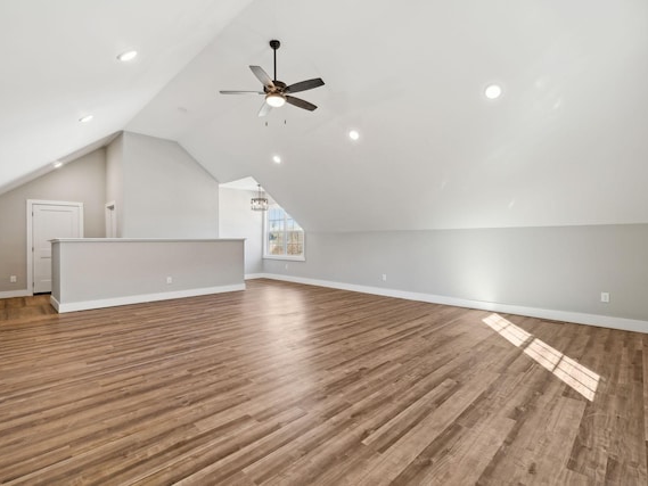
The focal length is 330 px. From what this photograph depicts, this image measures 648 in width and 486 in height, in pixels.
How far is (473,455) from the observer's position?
177 centimetres

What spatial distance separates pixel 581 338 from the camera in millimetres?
3881

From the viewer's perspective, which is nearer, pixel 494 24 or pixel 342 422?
pixel 342 422

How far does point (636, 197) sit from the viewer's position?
12.9 feet

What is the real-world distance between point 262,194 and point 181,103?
4.31 m

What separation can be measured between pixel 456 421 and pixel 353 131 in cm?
395

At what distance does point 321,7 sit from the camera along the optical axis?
10.9 ft

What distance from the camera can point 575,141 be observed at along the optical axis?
3671 mm

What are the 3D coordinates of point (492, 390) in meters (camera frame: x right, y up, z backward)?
(1.29, -1.13, -2.53)

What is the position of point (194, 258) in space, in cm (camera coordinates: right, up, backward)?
(-257, -31, -650)

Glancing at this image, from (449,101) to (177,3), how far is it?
2.92 m

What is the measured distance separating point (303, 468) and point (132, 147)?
7.40 meters

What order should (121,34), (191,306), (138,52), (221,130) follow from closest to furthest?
(121,34) < (138,52) < (191,306) < (221,130)

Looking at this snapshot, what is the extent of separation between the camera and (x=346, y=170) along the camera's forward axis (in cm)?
565

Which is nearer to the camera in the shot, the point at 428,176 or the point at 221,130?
the point at 428,176

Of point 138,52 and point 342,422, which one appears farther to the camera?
point 138,52

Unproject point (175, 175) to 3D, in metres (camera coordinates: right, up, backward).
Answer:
(-3.48, 1.58, -7.73)

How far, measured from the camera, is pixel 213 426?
2.01 meters

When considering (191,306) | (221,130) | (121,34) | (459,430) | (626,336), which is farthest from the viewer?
(221,130)

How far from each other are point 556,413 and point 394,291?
4.47 metres

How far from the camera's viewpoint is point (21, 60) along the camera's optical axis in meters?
2.05

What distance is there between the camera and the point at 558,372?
9.48 feet

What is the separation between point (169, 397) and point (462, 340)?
304 cm
